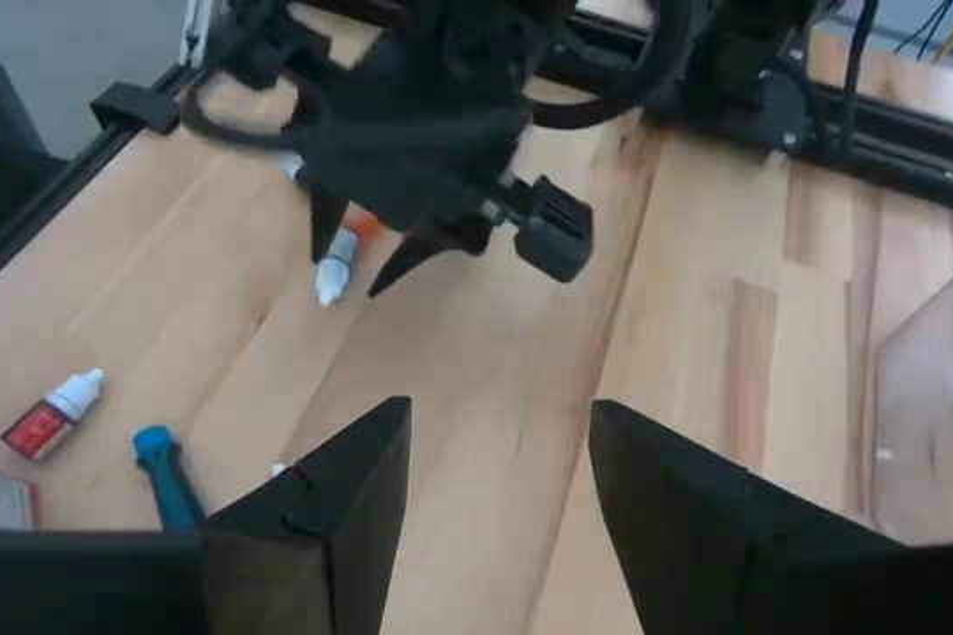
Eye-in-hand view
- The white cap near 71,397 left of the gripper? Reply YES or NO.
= YES
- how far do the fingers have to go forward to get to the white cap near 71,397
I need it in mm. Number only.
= 143
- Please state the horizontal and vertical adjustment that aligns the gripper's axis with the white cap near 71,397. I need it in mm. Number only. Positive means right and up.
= -194, -73
